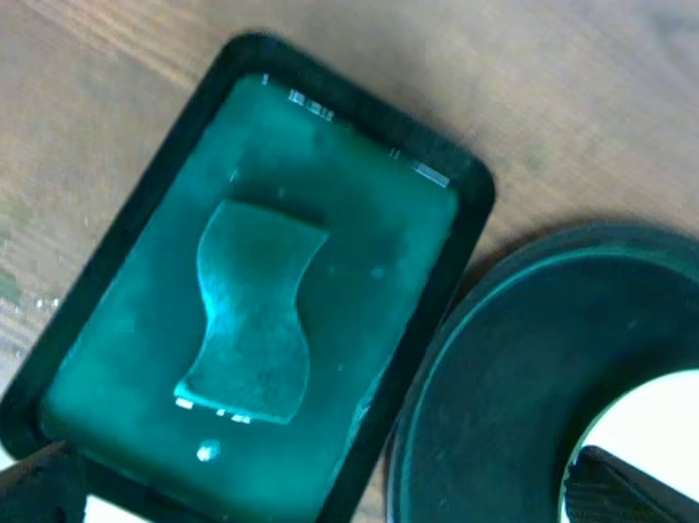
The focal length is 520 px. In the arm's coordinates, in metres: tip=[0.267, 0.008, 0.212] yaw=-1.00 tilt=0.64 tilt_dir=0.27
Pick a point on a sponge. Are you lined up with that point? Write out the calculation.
Sponge: pixel (247, 378)
Where the gripper would land if lowered straight down: (244, 401)
Error right in the image: about 0.001 m
Error up in the image: about 0.012 m
Image right, in the arm's axes = (cos(yaw), sin(yaw)) = (cos(-1.00), sin(-1.00)) = (0.540, -0.841)
Image up, in the arm's axes = (-sin(yaw), cos(yaw)) = (0.841, 0.540)
Move = error right * image right + error up * image up = 0.001 * (0.540, -0.841) + 0.012 * (0.841, 0.540) = (0.011, 0.006) m
Target = tip + move = (0.267, 0.008) + (0.011, 0.006) = (0.278, 0.014) m
Length of the move = sqrt(0.011^2 + 0.006^2) = 0.013 m
Lined up (within 0.02 m)? 0.013 < 0.02, so yes
